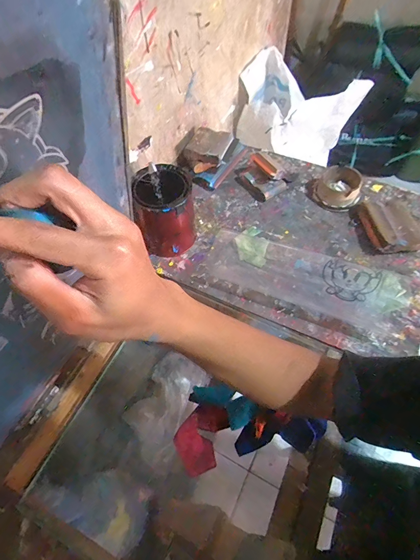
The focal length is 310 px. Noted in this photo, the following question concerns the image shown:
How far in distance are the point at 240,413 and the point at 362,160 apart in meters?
1.712

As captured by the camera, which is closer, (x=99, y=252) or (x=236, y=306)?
(x=99, y=252)

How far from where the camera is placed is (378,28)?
1.426m

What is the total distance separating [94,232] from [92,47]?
12.1cm

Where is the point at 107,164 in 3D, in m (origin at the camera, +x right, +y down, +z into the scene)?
(-0.095, -0.107, 0.282)

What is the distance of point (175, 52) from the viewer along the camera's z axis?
548mm

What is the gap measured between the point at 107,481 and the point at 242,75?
108.0 cm

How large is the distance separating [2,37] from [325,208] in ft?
2.049

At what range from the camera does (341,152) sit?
1.609 m

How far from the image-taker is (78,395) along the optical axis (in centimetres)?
52.7

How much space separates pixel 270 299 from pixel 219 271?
109 mm

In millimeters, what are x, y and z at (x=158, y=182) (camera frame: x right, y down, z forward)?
(-93, -174, 546)

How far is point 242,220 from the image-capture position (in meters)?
0.649

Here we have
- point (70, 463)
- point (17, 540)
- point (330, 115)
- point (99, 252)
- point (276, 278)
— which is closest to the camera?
point (99, 252)

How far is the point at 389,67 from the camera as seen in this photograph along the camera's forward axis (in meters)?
1.479

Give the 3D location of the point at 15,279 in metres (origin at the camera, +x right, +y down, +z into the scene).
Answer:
(-0.106, 0.000, 0.167)

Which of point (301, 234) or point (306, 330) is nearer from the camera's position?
point (306, 330)

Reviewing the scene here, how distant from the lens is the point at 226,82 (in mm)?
751

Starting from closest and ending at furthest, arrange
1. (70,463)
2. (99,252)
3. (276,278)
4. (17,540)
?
(99,252) → (17,540) → (276,278) → (70,463)

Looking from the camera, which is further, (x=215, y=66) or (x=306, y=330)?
(x=215, y=66)

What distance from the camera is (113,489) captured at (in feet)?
2.374

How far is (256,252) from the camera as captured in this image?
59.6 centimetres

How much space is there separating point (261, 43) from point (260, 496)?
1.268 m
